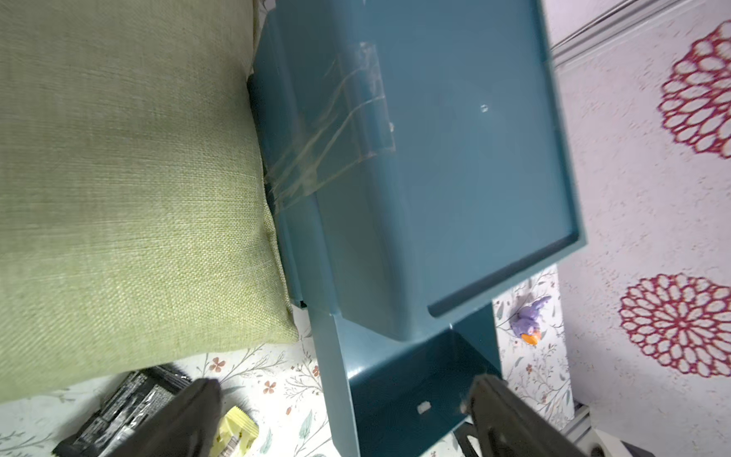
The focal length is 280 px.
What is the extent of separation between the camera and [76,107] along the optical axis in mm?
140

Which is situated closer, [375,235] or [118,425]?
[375,235]

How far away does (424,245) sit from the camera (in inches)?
5.34

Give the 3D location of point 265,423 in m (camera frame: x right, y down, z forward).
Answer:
(-0.110, 0.200, 0.296)

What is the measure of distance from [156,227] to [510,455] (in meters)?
0.196

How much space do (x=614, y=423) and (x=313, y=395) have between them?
0.707m

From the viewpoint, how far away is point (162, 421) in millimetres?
70

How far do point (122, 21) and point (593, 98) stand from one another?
79.5 cm

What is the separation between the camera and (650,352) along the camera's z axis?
0.572m

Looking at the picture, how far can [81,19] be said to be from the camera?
147 mm

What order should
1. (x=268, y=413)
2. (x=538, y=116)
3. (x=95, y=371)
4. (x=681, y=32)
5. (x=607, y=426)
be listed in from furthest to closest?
1. (x=607, y=426)
2. (x=681, y=32)
3. (x=268, y=413)
4. (x=538, y=116)
5. (x=95, y=371)

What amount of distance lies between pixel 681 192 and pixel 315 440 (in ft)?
2.360

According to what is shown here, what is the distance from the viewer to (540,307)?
552 millimetres

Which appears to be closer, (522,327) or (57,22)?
(57,22)

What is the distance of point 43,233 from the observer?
0.426 ft

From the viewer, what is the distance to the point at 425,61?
146 millimetres

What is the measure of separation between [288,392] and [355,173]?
0.278m

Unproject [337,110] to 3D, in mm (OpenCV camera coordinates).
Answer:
(-14, -55, 140)

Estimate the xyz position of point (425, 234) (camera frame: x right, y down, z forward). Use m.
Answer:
(0.028, 0.003, 0.137)

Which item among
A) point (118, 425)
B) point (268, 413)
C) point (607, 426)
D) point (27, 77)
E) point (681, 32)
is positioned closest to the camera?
point (27, 77)

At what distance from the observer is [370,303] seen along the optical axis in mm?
148

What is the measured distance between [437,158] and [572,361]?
2.570 ft

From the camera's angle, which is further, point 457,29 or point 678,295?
point 678,295
